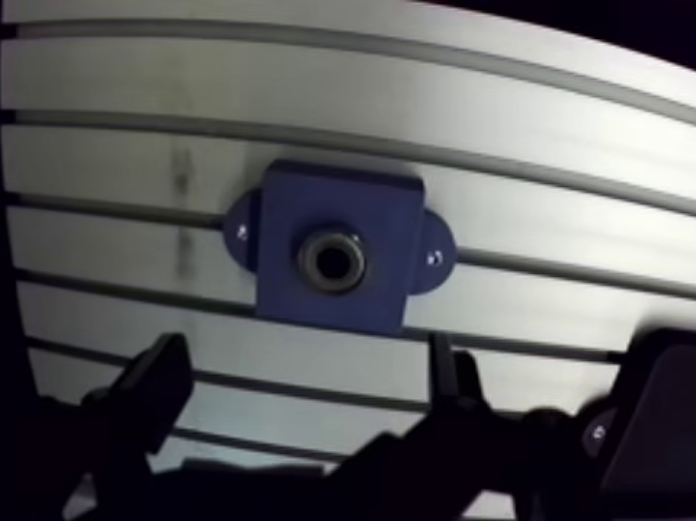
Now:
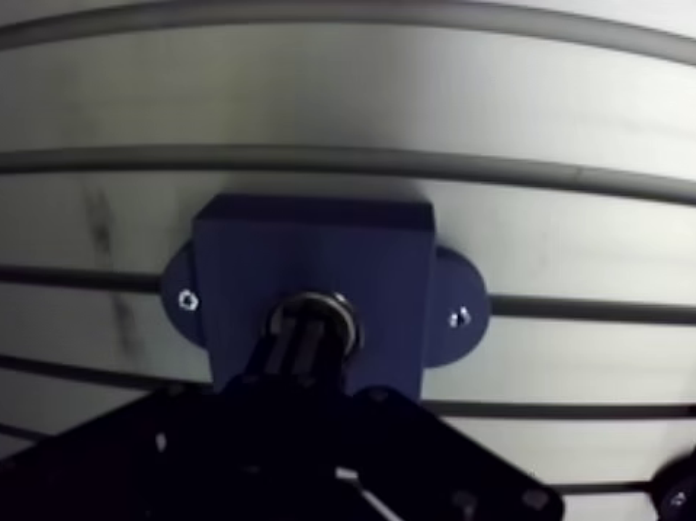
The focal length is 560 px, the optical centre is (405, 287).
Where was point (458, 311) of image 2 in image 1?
[434, 254]
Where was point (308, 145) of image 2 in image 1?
[344, 133]
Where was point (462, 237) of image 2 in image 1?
[441, 204]
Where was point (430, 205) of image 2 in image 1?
[422, 180]
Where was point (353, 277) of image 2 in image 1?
[367, 225]
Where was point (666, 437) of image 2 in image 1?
[586, 377]
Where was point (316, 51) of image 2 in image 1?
[357, 70]
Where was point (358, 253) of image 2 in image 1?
[374, 204]
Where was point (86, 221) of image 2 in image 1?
[169, 170]
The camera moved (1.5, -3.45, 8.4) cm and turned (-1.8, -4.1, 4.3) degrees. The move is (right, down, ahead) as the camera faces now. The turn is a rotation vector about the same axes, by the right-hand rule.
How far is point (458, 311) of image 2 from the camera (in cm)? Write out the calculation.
In image 1: (434, 254)
Lens distortion: small
With the camera's turn undone = (434, 254) rotated by (1.8, 4.1, -4.3) degrees = (471, 232)
Disparity in y = 232 - 311 = -79 px
Pixels from centre = 232 - 287 = -55 px
Depth = (focal length * move down - pixels from centre * move ahead) / disparity = (560 * (-3.45) - (-55) * 8.4) / (-79) = (-1932 - (-462)) / (-79) = -1470 / (-79) = 18.6 cm
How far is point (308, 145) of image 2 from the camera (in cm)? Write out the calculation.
In image 1: (344, 133)
Lens distortion: small
With the camera's turn undone = (344, 133) rotated by (1.8, 4.1, -4.3) degrees = (372, 118)
Disparity in x = 372 - 308 = 64 px
Pixels from centre = 372 - 405 = -33 px
Depth = (focal length * move right - pixels from centre * move ahead) / disparity = (560 * 1.5 - (-33) * 8.4) / 64 = (840 - (-277.2)) / 64 = 1117.2 / 64 = 17.5 cm
